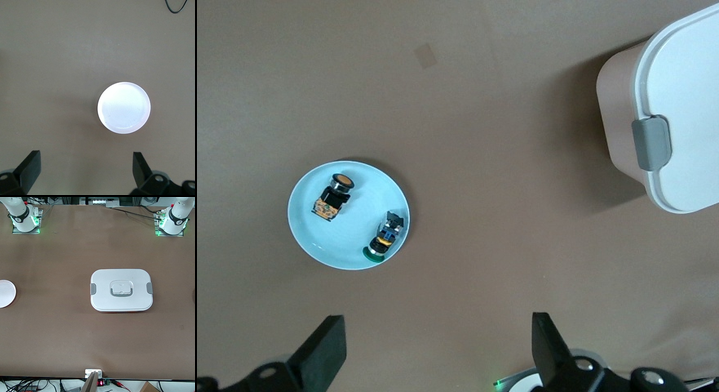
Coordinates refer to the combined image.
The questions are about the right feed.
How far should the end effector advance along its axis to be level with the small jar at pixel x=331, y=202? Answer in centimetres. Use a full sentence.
Depth-wise, along the approach, the small jar at pixel x=331, y=202 lies in front of the fingers by 31.1 centimetres.
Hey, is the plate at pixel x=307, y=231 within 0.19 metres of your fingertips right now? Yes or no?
no
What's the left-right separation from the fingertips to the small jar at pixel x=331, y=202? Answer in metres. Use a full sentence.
The left/right displacement of the small jar at pixel x=331, y=202 relative to the tool tip is 0.183 metres left.
